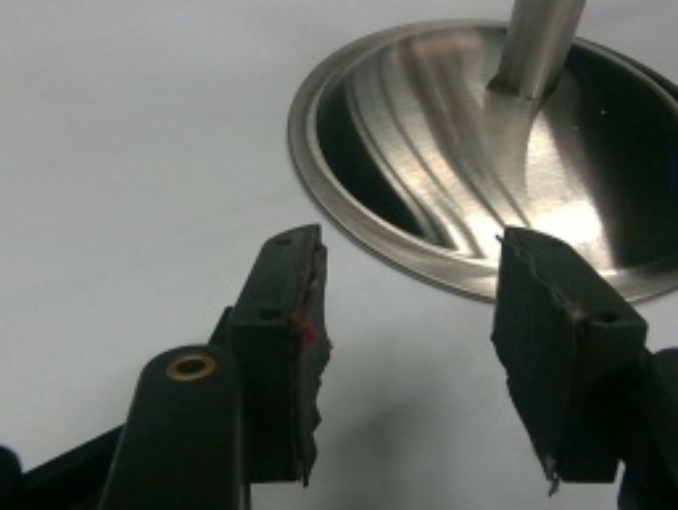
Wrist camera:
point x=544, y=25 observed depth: 16 cm
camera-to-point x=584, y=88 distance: 20 cm
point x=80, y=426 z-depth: 12 cm
